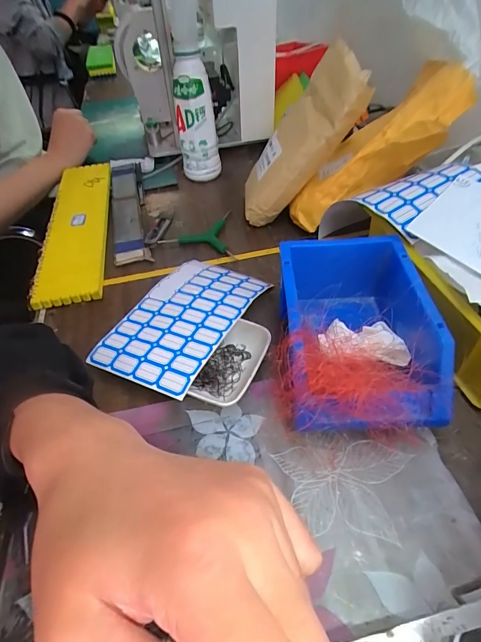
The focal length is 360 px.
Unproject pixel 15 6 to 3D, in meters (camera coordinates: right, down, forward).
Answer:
(-0.761, -1.066, 1.211)

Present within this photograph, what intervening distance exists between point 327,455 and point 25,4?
167.5cm

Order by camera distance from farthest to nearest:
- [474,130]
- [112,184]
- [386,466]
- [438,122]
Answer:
[112,184] → [474,130] → [438,122] → [386,466]

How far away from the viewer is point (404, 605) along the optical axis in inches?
8.99

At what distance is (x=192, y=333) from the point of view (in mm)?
358

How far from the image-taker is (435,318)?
28.3 centimetres

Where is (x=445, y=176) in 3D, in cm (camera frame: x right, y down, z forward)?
(22.0, -15.5, 38.4)

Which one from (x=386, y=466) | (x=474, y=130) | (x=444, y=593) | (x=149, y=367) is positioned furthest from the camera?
(x=474, y=130)

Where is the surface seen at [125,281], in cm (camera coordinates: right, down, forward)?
(-15.1, -5.2, 46.8)

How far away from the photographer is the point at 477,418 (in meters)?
0.31

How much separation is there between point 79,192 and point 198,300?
15.15 inches

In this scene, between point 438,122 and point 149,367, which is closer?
point 149,367

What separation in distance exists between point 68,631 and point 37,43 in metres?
1.61

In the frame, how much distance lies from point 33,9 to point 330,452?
162.5 cm

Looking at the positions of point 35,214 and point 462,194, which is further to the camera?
point 35,214

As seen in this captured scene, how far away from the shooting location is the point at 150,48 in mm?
776

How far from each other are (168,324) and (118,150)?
59.9 centimetres

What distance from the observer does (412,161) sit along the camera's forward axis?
1.483 feet

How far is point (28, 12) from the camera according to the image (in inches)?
47.19

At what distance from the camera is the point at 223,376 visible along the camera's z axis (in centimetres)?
34.8

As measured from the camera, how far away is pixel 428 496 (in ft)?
0.89

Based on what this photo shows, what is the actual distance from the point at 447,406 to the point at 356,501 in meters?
0.10

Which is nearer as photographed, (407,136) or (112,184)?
(407,136)
